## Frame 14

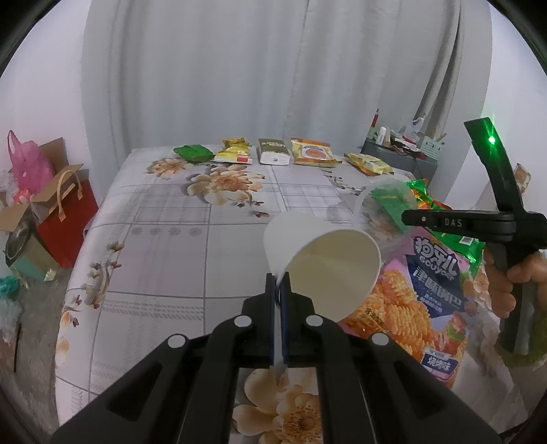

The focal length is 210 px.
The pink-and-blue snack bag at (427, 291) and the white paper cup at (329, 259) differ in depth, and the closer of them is the white paper cup.
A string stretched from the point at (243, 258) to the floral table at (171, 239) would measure 8.4 centimeters.
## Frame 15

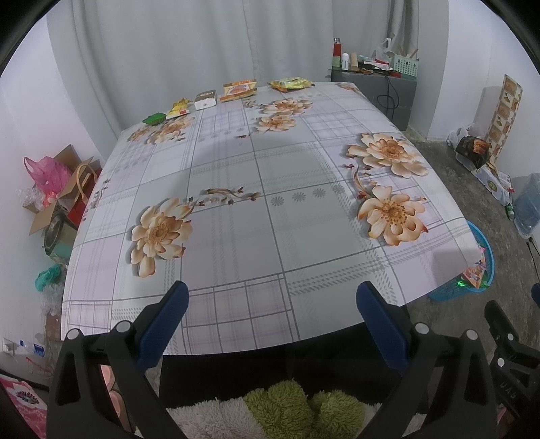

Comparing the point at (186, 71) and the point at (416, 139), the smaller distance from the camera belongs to the point at (186, 71).
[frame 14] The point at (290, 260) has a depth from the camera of 11.1 centimeters.
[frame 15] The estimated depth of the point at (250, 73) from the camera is 88.3 centimeters.
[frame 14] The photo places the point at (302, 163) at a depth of 39.5 centimeters.
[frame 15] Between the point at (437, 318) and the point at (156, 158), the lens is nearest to the point at (156, 158).
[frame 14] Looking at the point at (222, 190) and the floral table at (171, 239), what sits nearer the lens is the floral table at (171, 239).
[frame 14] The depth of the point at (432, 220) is 15.0 centimeters.
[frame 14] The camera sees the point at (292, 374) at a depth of 13.1 centimeters.
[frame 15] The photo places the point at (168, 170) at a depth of 30.6 centimeters.
